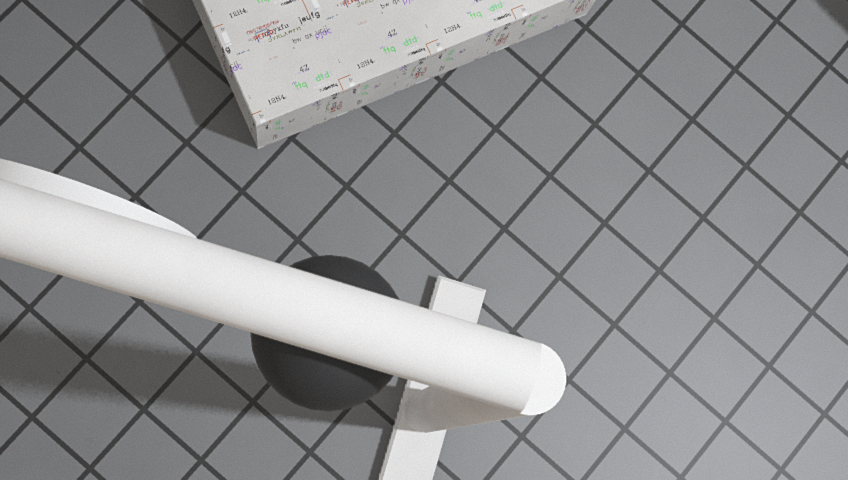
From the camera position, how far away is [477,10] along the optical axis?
2.467 ft

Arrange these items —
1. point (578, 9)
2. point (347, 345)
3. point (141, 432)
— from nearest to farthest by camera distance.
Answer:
point (347, 345)
point (141, 432)
point (578, 9)

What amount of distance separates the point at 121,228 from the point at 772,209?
0.506 metres

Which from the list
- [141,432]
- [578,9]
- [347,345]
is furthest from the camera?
[578,9]

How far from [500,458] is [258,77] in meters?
0.265

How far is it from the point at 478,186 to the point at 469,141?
0.095ft

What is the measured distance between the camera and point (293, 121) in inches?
29.75

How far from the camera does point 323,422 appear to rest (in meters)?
0.761

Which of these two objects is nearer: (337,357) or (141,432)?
(337,357)

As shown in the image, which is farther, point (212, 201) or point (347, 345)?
point (212, 201)

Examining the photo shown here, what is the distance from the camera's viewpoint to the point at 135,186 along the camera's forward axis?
772 mm

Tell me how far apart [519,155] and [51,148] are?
0.284 meters

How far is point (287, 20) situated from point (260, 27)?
0.016 meters

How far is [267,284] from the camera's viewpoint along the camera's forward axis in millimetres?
420

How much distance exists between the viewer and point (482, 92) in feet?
2.640

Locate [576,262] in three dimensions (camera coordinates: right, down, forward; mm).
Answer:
(94, 14, 793)

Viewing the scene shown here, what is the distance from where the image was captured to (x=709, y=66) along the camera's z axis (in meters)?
0.824

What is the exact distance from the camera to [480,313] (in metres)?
0.781

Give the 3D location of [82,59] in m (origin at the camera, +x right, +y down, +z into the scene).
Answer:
(-0.207, -0.109, 0.781)

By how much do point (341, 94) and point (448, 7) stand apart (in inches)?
3.18

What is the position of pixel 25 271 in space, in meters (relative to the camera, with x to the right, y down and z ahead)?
(-0.234, 0.018, 0.757)

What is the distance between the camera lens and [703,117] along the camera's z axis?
32.19 inches
